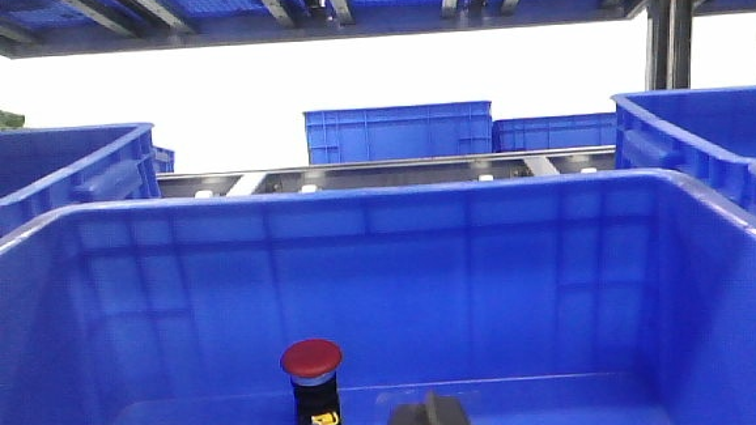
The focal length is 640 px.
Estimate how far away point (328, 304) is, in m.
0.468
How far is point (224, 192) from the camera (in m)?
1.102
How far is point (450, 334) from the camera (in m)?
0.481
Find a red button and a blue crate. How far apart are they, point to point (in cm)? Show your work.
Red button: at (311, 357), depth ≈ 41.0 cm
Blue crate: at (361, 135), depth ≈ 146.3 cm
Offset across the image ≈ 37.3 cm
Depth offset = 146.3 − 41.0 = 105.3 cm
Distance = √(offset across the image² + depth offset²) = √(37.3² + 105.3²) = 111.7 cm
